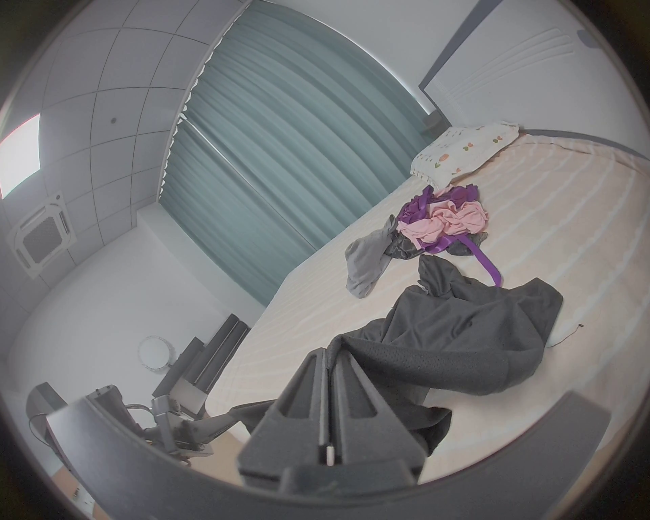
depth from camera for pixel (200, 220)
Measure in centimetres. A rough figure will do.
229
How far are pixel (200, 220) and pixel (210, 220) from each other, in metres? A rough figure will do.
0.22
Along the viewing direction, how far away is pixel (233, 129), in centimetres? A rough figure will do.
147
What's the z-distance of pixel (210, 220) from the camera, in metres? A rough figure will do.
2.24
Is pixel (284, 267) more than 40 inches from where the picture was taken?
Yes.
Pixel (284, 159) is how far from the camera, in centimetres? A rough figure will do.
156
